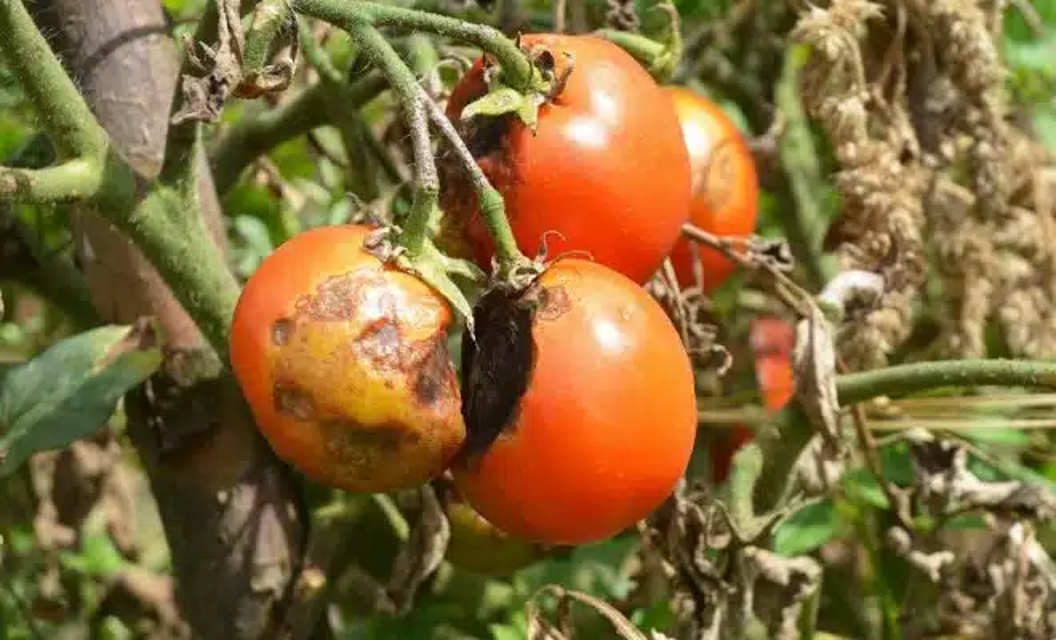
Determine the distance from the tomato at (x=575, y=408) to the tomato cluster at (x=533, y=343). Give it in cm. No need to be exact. Approx. 2 cm.
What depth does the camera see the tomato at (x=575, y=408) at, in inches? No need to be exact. Approx. 19 in.
